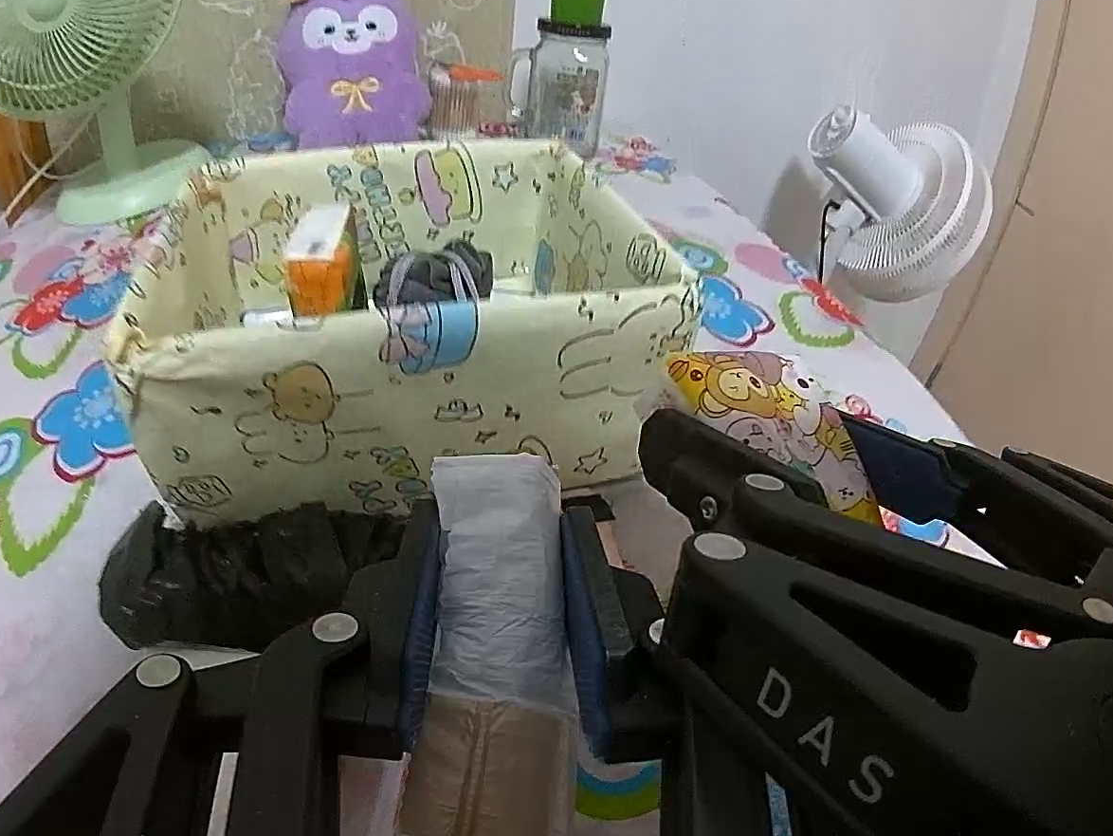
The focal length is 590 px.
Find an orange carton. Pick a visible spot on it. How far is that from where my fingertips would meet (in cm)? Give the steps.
Where the fingertips would meet: at (495, 520), depth: about 13.1 cm
Orange carton: at (320, 266), depth: about 22.1 cm
Ahead = object depth - fingertip depth = 22.1 - 13.1 = 9.0 cm
Right of the fingertips: about -6.9 cm
Down from the fingertips: about -7.5 cm
Straight-line distance = sqrt(ahead^2 + right^2 + down^2) = sqrt(9.0^2 + (-6.9)^2 + (-7.5)^2) = 13.6 cm
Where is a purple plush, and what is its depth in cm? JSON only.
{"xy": [354, 62], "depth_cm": 46.7}
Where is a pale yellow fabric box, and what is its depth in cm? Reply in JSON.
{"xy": [320, 408], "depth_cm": 16.8}
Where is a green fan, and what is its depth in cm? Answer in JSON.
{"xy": [64, 19], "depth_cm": 27.6}
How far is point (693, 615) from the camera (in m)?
0.07
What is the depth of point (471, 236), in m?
0.31
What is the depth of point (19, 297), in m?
0.33
